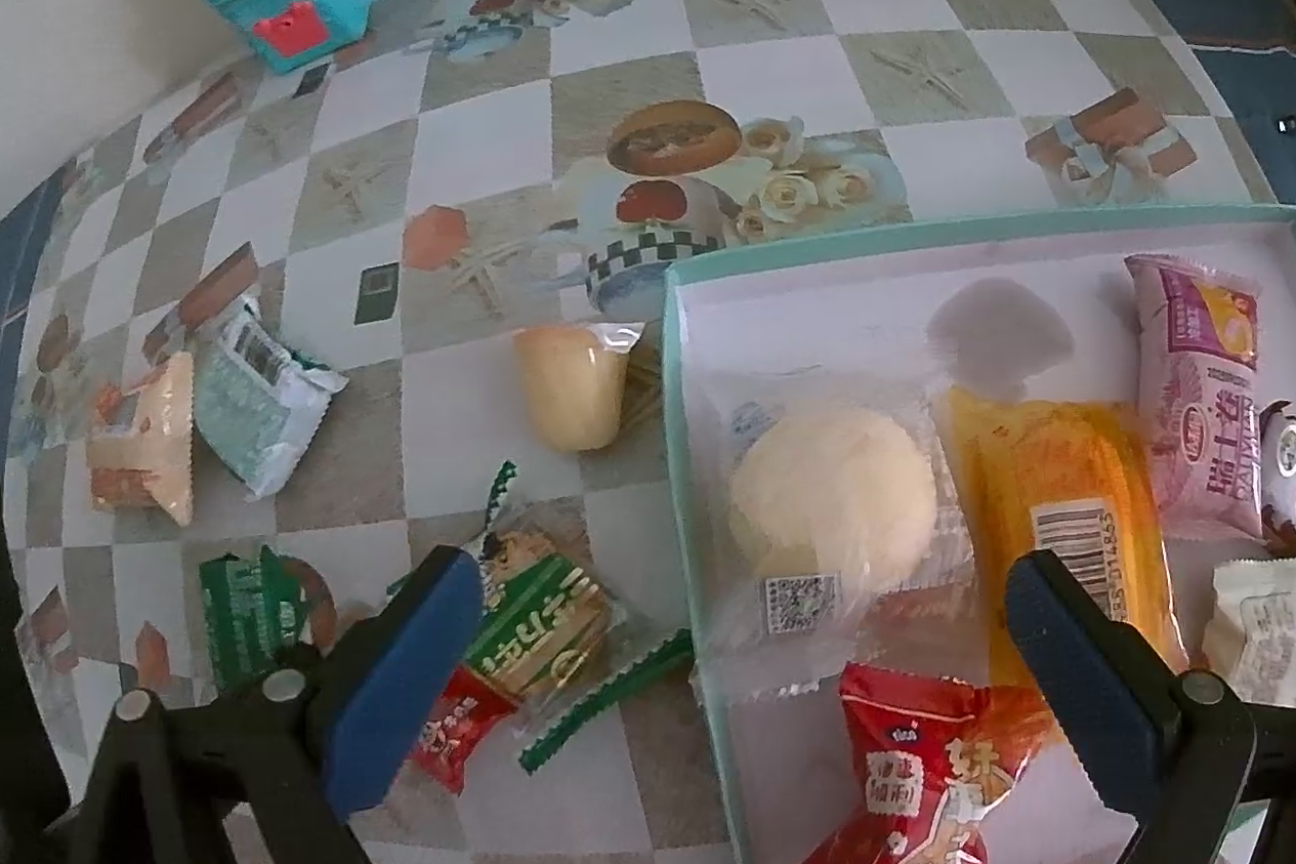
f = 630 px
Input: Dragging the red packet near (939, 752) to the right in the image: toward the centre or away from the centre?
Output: Away from the centre.
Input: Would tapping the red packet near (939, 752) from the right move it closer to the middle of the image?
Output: Yes.
